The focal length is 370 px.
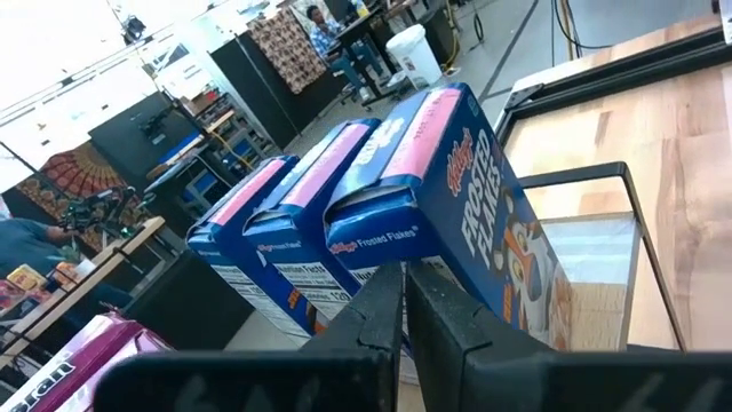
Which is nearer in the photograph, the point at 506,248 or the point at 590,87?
the point at 506,248

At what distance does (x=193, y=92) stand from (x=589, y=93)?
5.260 m

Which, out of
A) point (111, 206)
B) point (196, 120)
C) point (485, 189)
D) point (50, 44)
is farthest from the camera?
point (50, 44)

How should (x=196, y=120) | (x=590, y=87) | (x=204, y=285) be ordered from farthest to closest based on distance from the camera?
(x=196, y=120) > (x=204, y=285) > (x=590, y=87)

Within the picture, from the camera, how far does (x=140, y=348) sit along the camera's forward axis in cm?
14.0

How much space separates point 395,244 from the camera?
0.340 feet

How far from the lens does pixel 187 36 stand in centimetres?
471.8

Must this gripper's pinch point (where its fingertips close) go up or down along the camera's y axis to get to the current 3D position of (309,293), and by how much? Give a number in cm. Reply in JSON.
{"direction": "down", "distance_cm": 2.0}

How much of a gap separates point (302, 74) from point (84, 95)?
2658mm

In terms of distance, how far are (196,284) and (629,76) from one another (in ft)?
7.614

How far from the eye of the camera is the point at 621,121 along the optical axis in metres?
0.500

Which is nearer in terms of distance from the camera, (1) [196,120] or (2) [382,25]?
(1) [196,120]

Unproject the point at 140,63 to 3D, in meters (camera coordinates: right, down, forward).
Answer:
(-2.816, -1.794, 4.509)

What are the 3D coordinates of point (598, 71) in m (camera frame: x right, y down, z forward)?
(0.372, -0.224, 0.596)

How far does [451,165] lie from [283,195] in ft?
0.232

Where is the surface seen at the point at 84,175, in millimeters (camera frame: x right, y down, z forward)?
(-2816, -335, 3620)

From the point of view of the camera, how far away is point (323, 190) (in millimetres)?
144

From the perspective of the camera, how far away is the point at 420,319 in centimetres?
8.3

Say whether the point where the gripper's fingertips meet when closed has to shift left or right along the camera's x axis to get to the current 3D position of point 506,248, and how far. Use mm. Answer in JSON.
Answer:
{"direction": "right", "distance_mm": 39}

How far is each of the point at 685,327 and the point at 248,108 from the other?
5279 mm

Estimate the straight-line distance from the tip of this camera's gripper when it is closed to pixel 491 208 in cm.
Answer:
4.3

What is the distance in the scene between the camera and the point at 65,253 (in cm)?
230.7

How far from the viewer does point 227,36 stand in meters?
5.018

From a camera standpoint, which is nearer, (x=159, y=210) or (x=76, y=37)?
(x=159, y=210)

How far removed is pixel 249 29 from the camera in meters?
5.005

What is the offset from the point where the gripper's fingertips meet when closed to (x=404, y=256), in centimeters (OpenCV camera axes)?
(0.0, -0.6, -0.4)

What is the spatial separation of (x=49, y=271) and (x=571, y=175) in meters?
2.836
